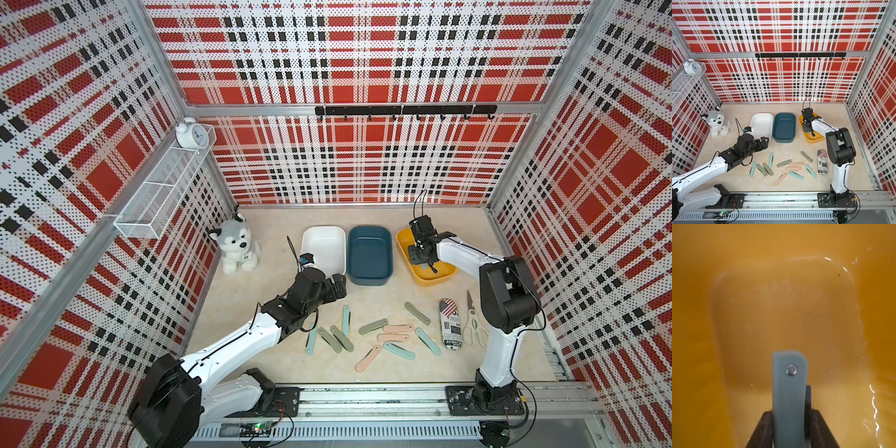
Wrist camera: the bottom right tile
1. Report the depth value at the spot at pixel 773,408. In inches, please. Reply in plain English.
The camera is separated from the spot at pixel 773,408 by 3.5 in.
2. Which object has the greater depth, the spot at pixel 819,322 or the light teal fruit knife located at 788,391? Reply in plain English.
Depth comparison of the spot at pixel 819,322 and the light teal fruit knife located at 788,391: the farther is the spot at pixel 819,322.
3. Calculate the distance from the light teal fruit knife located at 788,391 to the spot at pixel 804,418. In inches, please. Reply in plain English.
Taking depth into account, the light teal fruit knife located at 788,391 and the spot at pixel 804,418 are 0.7 in apart.
